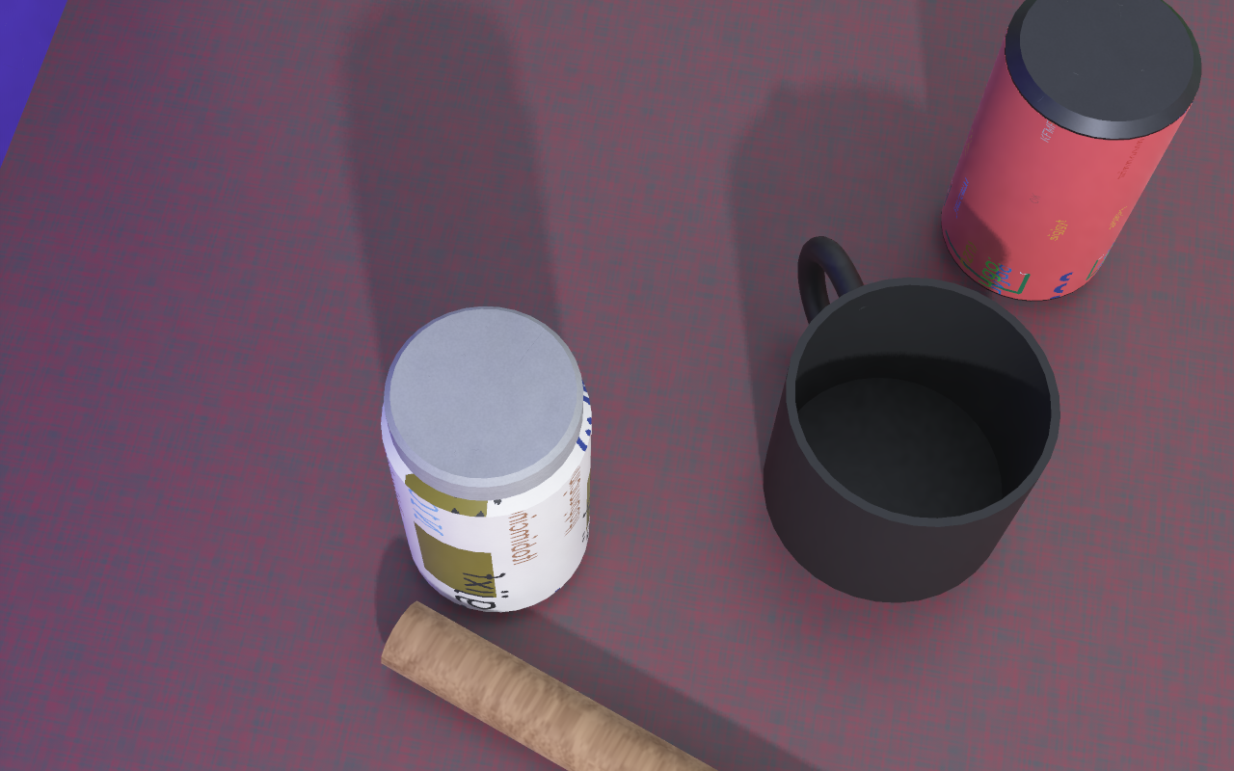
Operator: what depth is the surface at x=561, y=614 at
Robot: around 25 inches
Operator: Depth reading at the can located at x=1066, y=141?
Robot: around 23 inches
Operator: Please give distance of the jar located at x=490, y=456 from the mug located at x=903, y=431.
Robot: around 8 inches
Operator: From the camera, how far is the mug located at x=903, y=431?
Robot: around 26 inches
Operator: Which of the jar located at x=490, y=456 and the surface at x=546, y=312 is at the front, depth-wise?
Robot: the jar located at x=490, y=456
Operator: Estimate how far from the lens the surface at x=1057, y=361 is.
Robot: around 26 inches
